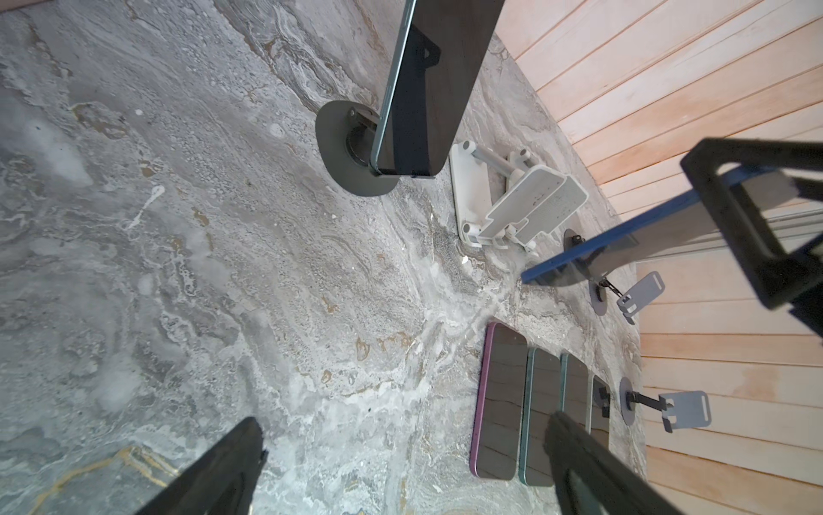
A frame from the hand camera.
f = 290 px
Would the NumPy slice img[:, img.shape[1] // 2:] include the white stand at (544, 195)? -> Yes
If the white stand at (544, 195) swapped spots with whatever lies at the centre of the frame, would the centre item head left or right? -> Right
